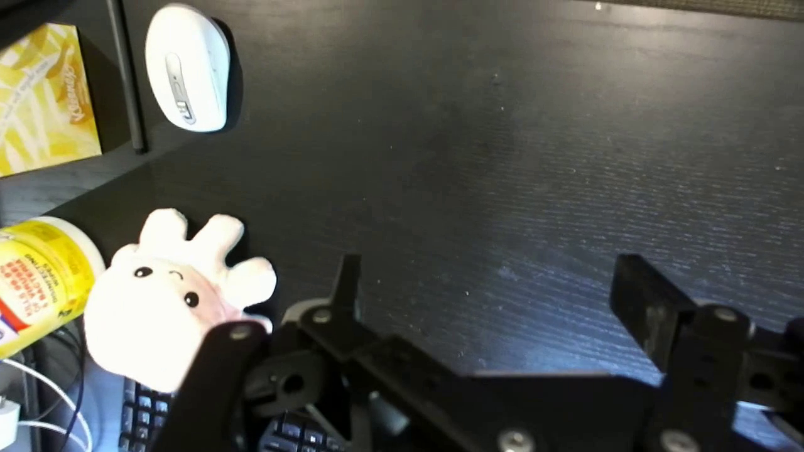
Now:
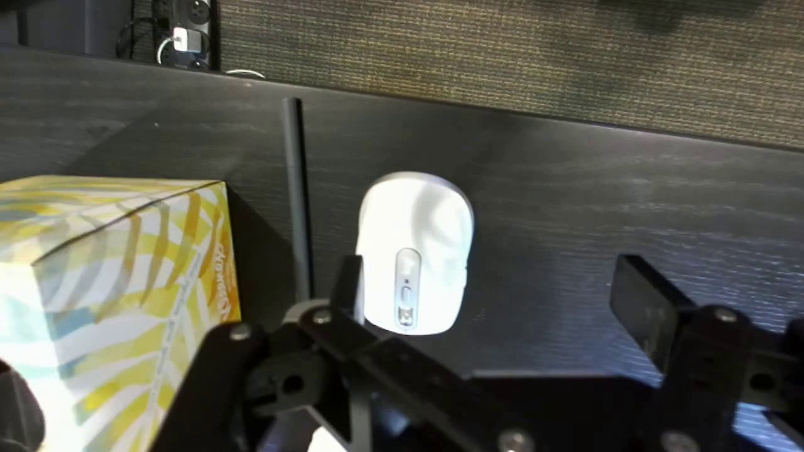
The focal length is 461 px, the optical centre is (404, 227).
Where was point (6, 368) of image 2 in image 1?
out of view
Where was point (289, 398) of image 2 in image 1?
on the gripper
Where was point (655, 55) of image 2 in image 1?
out of view
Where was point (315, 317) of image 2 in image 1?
on the gripper
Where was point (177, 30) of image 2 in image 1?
out of view
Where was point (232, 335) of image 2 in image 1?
on the gripper
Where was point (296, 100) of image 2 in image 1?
out of view
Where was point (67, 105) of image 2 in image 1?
out of view
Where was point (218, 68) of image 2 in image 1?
hidden
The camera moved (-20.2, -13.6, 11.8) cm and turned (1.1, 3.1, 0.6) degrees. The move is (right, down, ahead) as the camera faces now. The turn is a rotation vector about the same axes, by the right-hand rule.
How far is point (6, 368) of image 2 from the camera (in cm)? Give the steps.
In image 1: out of view, so can't triangulate
Depth ≈ 16.0 cm
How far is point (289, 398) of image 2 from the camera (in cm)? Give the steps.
In image 1: it moves with the camera, so can't triangulate
Depth ≈ 11.4 cm
